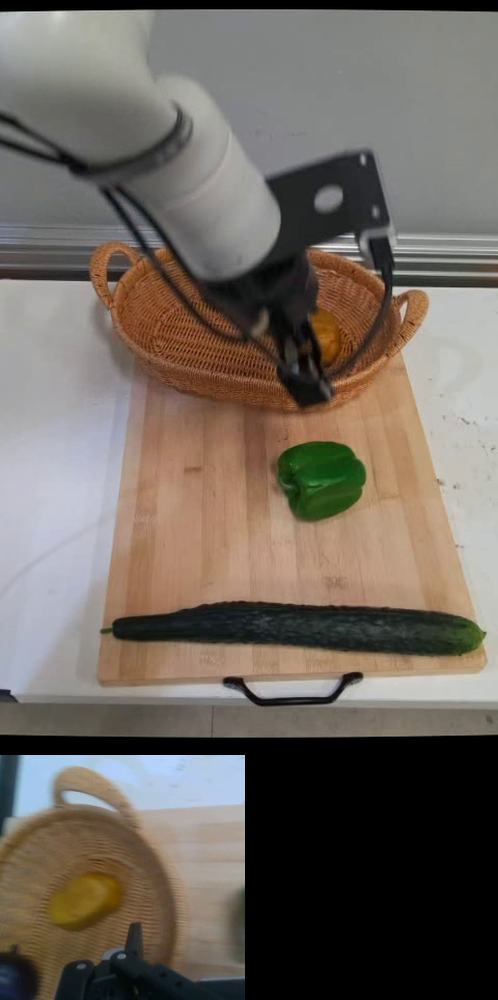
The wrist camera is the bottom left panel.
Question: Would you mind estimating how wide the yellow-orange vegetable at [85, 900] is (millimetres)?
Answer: Something like 61 millimetres.

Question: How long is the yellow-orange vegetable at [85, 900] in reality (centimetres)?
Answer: around 9 centimetres

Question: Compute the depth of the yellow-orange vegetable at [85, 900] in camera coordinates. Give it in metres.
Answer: Roughly 0.35 metres from the viewpoint.

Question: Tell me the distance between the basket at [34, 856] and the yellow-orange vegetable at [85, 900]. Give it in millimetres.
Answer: 111 millimetres or so.

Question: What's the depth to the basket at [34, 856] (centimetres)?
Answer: I'd estimate 41 centimetres.

